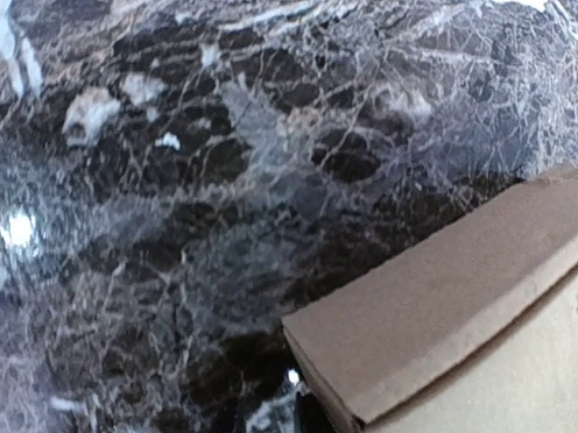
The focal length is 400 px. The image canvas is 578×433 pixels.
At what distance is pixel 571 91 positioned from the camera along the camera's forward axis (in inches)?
5.25

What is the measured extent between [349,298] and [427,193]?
42mm

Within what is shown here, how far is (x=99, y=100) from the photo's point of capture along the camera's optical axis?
0.302 ft

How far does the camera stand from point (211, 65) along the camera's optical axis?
99 millimetres

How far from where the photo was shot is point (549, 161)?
13.1cm

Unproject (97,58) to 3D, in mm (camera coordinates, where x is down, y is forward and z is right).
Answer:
(-41, 91, -50)

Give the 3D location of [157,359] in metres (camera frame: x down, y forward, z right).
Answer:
(0.039, 0.100, -0.035)

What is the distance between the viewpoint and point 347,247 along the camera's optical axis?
11.1 centimetres

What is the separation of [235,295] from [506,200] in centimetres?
8.6

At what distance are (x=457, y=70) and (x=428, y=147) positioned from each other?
0.097 feet

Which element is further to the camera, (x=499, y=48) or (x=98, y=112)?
(x=499, y=48)

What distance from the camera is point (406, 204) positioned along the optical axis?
4.52 inches

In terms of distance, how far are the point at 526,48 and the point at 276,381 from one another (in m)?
0.146

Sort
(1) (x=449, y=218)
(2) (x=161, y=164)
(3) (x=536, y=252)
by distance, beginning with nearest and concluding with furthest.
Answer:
(3) (x=536, y=252) → (2) (x=161, y=164) → (1) (x=449, y=218)

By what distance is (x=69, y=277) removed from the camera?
93 millimetres

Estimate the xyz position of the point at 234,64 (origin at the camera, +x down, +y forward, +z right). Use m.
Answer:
(-0.040, 0.100, -0.014)

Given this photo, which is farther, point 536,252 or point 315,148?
point 315,148

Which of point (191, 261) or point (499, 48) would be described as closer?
point (191, 261)

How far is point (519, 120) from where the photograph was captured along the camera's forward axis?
125mm

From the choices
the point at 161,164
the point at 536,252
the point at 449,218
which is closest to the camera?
the point at 536,252

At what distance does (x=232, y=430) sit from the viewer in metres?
0.076

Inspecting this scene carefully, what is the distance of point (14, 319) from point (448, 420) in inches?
4.21

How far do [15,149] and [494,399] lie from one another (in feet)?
0.408
